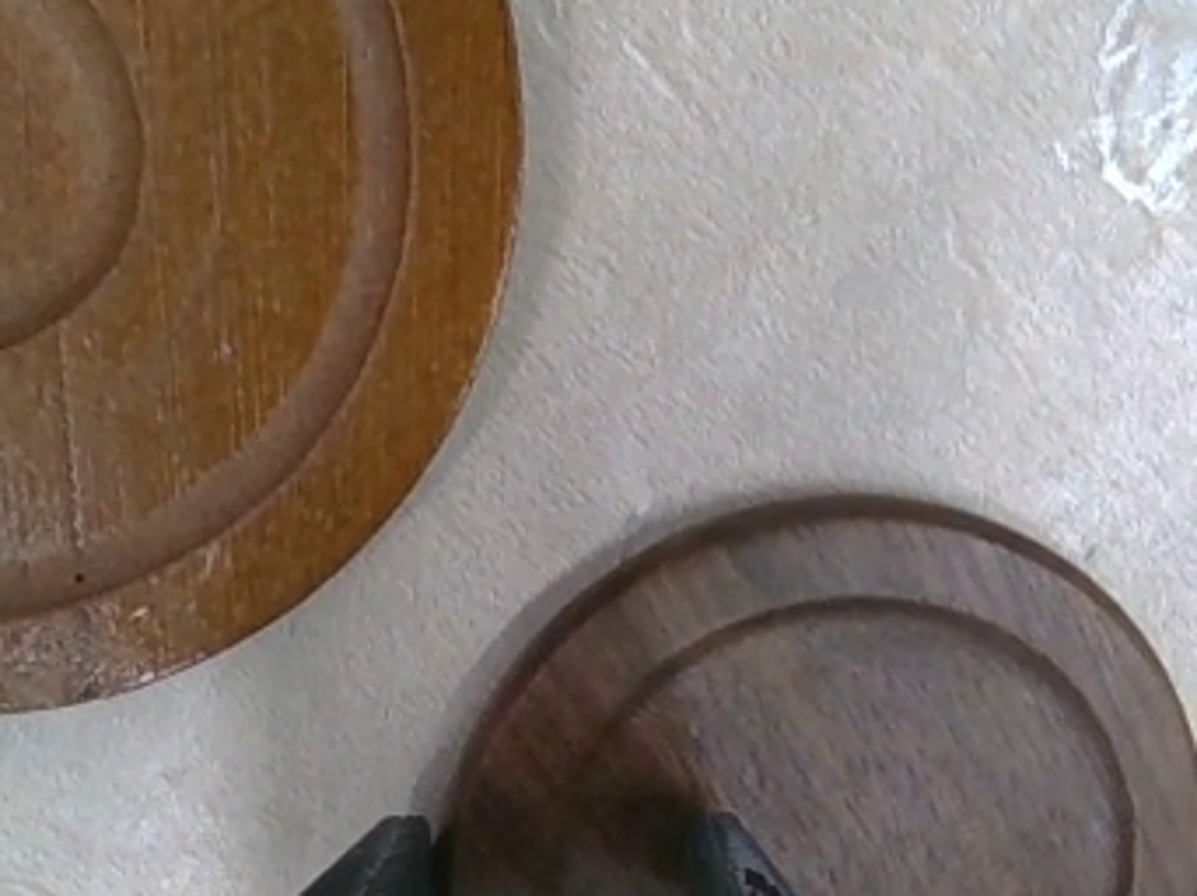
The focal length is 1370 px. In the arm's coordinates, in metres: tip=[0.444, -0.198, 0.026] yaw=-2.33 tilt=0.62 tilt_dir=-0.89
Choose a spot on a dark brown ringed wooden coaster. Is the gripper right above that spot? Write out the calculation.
Dark brown ringed wooden coaster: pixel (939, 726)
Going straight down, the gripper lands at: (557, 843)
Error right in the picture ≈ 0.042 m
Error up in the picture ≈ 0.012 m
Picture right, in the arm's axes = (cos(yaw), sin(yaw)) = (cos(-2.33), sin(-2.33)) = (-0.688, -0.725)
Picture up, in the arm's axes = (-sin(yaw), cos(yaw)) = (0.725, -0.688)
Move = error right × picture right + error up × picture up = 0.042 × (-0.688, -0.725) + 0.012 × (0.725, -0.688) = (-0.020, -0.039) m
New position = tip + move = (0.444, -0.198) + (-0.020, -0.039) = (0.424, -0.237) m
Length of the move = √((-0.020)² + (-0.039)²) = 0.044 m
Lined up (within 0.02 m)? 0.044 ≥ 0.02, so no
